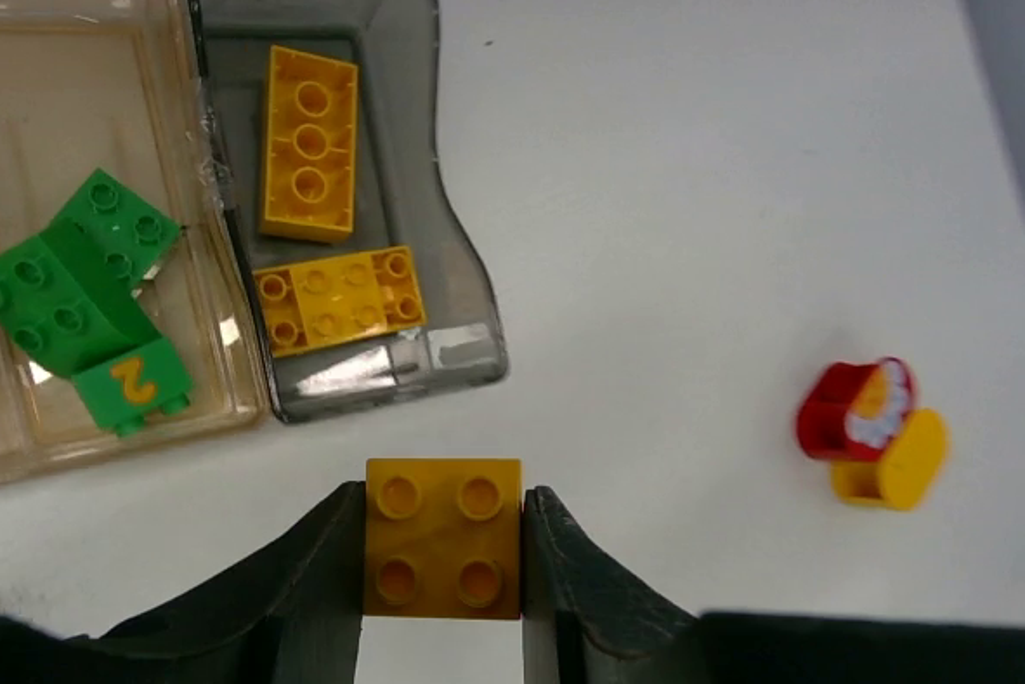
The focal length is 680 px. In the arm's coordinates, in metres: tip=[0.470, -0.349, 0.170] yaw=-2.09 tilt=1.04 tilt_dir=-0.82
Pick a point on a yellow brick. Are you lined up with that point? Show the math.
Yellow brick: at (441, 516)
Spot straight below the gripper: (438, 500)
Gap right in the image ≈ -0.004 m
Gap up in the image ≈ -0.002 m
Image right, in the arm's axes = (cos(yaw), sin(yaw)) = (cos(-2.09), sin(-2.09)) = (-0.496, -0.868)
Image up, in the arm's axes = (-sin(yaw), cos(yaw)) = (0.868, -0.496)
Move = gap right * image right + gap up * image up = -0.004 * (-0.496, -0.868) + (-0.002) * (0.868, -0.496) = (0.000, 0.004) m
New position = tip + move = (0.470, -0.349) + (0.000, 0.004) = (0.470, -0.345) m
Length of the move = sqrt(0.000^2 + 0.004^2) = 0.004 m
Lined up (within 0.02 m)? 0.004 < 0.02, so yes
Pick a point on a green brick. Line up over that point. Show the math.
Green brick: at (144, 379)
Spot straight below the gripper: (438, 500)
Gap right in the image ≈ -0.058 m
Gap up in the image ≈ 0.036 m
Image right, in the arm's axes = (cos(yaw), sin(yaw)) = (cos(-2.09), sin(-2.09)) = (-0.496, -0.868)
Image up, in the arm's axes = (-sin(yaw), cos(yaw)) = (0.868, -0.496)
Move = gap right * image right + gap up * image up = -0.058 * (-0.496, -0.868) + 0.036 * (0.868, -0.496) = (0.060, 0.032) m
New position = tip + move = (0.470, -0.349) + (0.060, 0.032) = (0.530, -0.317) m
Length of the move = sqrt(0.060^2 + 0.032^2) = 0.068 m
Lined up before moving (within 0.02 m)? 0.068 >= 0.02, so no
